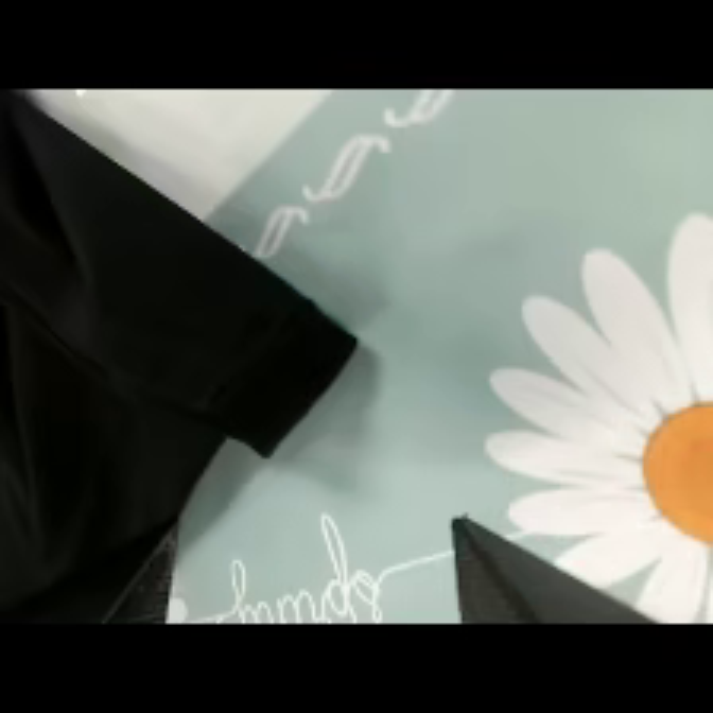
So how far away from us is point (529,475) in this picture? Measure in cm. 21.0 centimeters
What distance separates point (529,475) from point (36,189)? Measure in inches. 8.4 inches
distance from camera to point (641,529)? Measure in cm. 19.6 centimeters
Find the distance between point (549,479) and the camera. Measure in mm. 207 millimeters
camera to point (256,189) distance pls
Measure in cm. 23.2 centimeters
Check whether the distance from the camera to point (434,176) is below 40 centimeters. Yes
